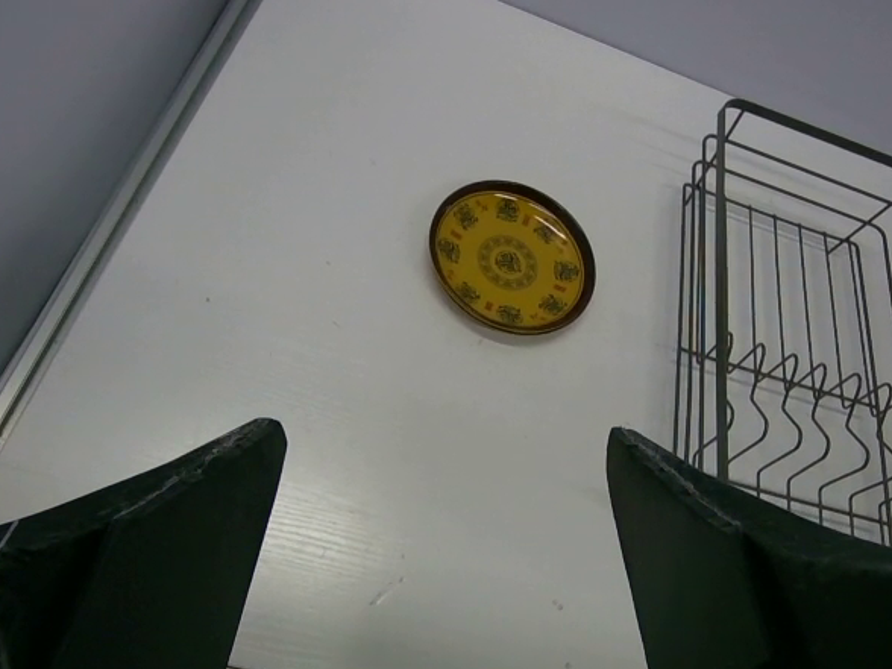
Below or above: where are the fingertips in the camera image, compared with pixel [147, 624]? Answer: Above
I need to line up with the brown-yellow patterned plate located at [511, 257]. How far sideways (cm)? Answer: Right by 4.4 cm
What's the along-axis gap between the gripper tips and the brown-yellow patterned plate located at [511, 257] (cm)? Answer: About 33.2 cm
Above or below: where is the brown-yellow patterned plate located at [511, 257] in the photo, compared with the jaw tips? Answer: Above
